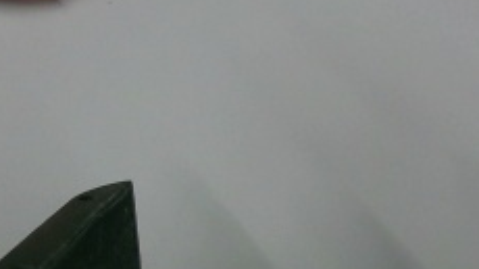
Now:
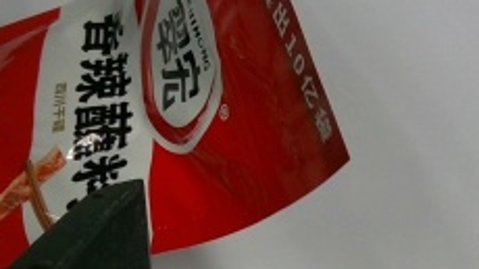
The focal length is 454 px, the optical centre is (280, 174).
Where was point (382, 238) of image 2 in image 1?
[462, 38]
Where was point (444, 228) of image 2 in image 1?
out of view
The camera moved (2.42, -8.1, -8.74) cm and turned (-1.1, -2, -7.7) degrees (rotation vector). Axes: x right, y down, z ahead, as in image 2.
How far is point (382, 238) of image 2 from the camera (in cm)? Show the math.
Same point in image 1: (462, 38)
Lens distortion: small
Without the rotation = (462, 38) rotated by (1.1, 2, 7.7) degrees = (499, 54)
Shift in y = 54 - 238 = -184 px
Pixels from centre = 54 - 174 = -120 px
Depth = (focal length * move down - pixels from centre * move ahead) / shift = (454 * (-8.1) - (-120) * (-8.74)) / (-184) = (-3677.4 - 1048.8) / (-184) = -4726.2 / (-184) = 25.7 cm
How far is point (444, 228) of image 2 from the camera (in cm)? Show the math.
Same point in image 1: out of view, so can't triangulate
Depth: about 26.4 cm
